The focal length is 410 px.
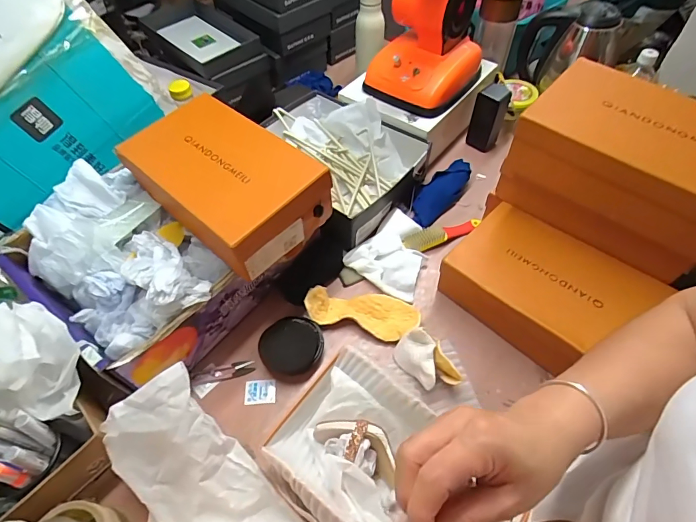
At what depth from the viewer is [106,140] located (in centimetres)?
67.1

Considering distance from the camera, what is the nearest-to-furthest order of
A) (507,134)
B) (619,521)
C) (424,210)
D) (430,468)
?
(430,468) → (619,521) → (424,210) → (507,134)

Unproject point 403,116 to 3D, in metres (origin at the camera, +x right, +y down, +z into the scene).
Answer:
(0.110, -0.285, 0.816)

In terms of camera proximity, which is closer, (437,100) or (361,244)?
(361,244)

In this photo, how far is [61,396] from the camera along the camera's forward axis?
0.501 m

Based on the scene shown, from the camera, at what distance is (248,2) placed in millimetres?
962

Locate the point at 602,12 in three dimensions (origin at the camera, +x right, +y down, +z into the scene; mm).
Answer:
(515, -502, 836)

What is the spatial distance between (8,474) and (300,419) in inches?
12.54

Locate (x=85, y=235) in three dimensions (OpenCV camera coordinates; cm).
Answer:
(-38.1, -3.7, 60.0)

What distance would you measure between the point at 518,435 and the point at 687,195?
397mm

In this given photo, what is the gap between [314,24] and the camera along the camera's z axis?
0.997 m

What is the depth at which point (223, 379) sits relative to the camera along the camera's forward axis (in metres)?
0.636

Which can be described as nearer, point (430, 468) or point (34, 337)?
point (430, 468)

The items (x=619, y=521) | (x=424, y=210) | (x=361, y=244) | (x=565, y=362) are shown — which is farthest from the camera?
(x=424, y=210)

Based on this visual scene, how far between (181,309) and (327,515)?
0.999 ft

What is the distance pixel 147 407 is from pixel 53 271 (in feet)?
0.930

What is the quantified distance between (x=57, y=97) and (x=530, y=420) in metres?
0.735

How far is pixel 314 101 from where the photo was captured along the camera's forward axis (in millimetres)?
898

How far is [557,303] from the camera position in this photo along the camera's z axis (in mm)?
589

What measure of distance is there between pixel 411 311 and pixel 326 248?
190 millimetres

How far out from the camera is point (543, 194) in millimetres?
627

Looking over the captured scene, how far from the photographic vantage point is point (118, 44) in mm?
646

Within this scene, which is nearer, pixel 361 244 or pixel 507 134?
pixel 361 244
